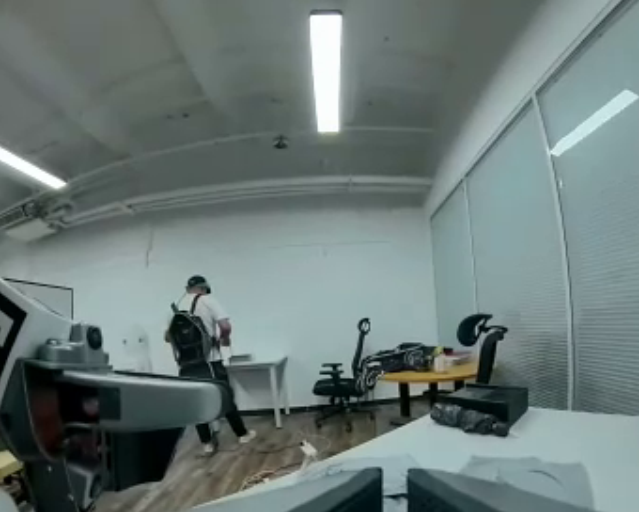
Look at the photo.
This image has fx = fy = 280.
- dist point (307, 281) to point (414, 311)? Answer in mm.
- From point (307, 281) to point (414, 311) it is 1343 millimetres.
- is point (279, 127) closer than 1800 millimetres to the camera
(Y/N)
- N
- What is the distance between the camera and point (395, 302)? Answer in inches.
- From where the picture was taken, point (395, 302) is about 130.0 inches away.
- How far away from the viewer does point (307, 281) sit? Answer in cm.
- Measured from the camera, point (307, 281) is 348.1 centimetres away.
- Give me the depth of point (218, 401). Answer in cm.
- Point (218, 401) lies at roughly 16.4 centimetres from the camera.
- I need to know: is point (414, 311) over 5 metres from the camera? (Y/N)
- N
